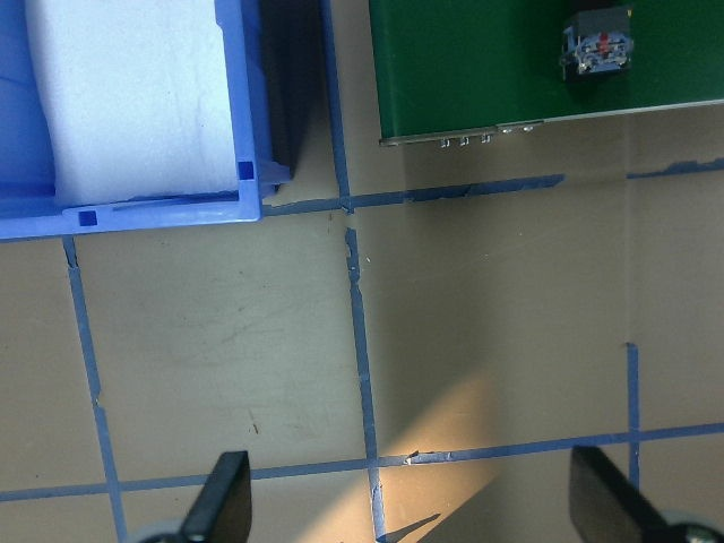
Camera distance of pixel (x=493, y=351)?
Roughly 46.8 cm

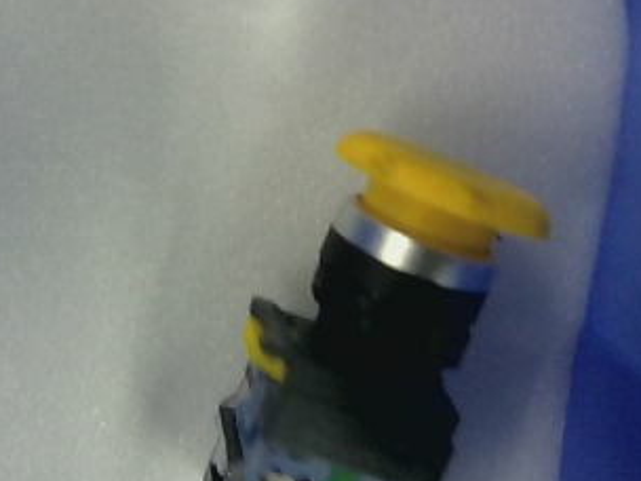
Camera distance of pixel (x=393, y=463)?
Roughly 17.2 cm

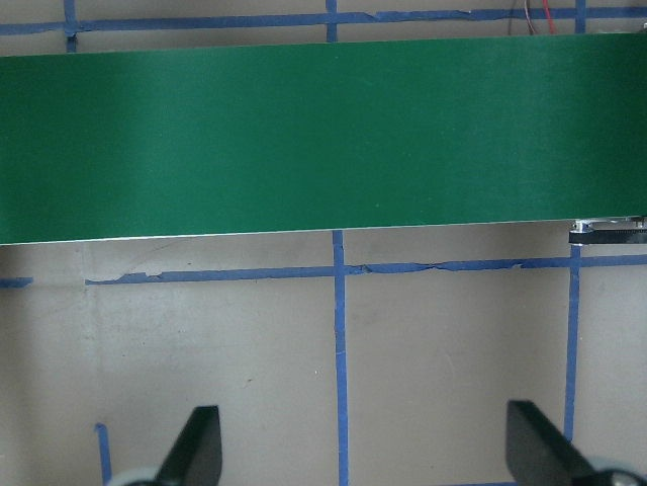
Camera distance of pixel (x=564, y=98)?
Roughly 38.8 cm

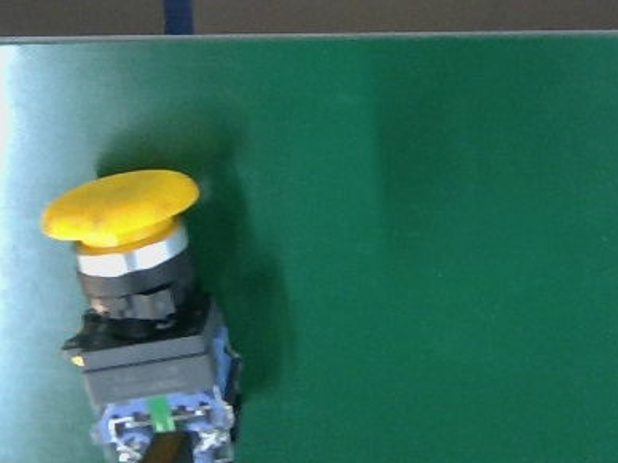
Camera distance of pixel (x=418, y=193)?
Roughly 21.1 cm

